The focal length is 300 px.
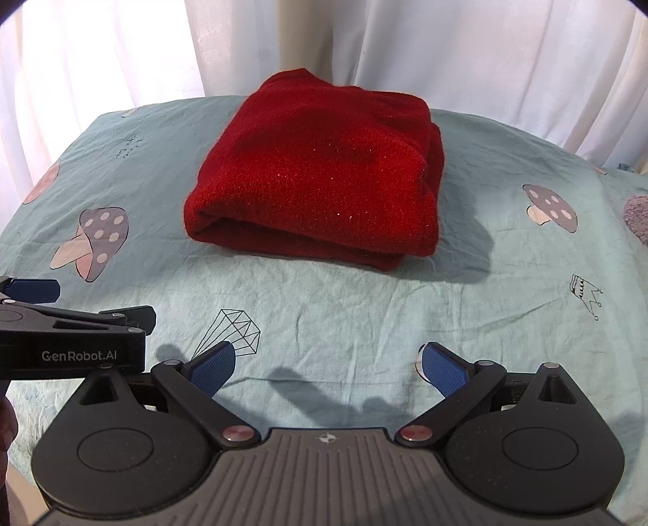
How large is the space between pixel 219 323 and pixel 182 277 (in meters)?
0.07

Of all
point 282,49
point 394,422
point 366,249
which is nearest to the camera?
point 394,422

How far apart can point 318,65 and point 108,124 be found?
49.1 cm

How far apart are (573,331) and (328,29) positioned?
0.57m

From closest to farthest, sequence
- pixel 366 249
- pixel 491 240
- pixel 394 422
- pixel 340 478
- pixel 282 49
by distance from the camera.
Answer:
1. pixel 340 478
2. pixel 394 422
3. pixel 366 249
4. pixel 491 240
5. pixel 282 49

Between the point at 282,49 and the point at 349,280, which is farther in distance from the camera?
the point at 282,49

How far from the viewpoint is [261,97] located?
31.6 cm

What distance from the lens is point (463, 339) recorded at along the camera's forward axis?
0.24 meters

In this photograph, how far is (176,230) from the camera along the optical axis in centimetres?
30.7

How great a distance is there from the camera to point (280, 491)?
4.2 centimetres

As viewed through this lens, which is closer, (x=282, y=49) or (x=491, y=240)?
(x=491, y=240)

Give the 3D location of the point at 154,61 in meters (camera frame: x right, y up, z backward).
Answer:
(-0.379, 0.463, -0.448)

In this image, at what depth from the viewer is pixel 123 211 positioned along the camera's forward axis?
1.082ft

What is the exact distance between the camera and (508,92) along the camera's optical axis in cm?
42.7

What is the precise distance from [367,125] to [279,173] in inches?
3.99

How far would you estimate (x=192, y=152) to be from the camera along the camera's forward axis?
0.39 meters

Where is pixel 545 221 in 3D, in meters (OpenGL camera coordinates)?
(0.286, 0.071, -0.323)

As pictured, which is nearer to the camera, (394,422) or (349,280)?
(394,422)

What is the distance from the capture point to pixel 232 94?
53.6 centimetres

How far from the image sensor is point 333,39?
413 mm

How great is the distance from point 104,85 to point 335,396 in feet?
2.66

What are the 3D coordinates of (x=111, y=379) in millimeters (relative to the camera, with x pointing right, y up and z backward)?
(-64, -31, -68)

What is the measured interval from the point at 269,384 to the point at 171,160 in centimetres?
35.8
